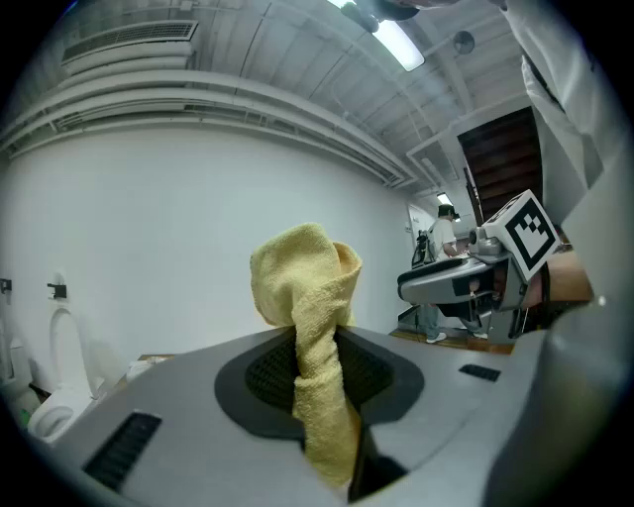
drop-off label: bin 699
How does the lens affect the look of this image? It's a wide fisheye view with curved lines and dark corners.
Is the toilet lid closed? no, it's up
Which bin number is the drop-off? bin 699
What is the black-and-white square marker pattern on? a white cube
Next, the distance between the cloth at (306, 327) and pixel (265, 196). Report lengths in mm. Roughly 1323 mm.
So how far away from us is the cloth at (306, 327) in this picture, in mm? Roughly 85 mm.
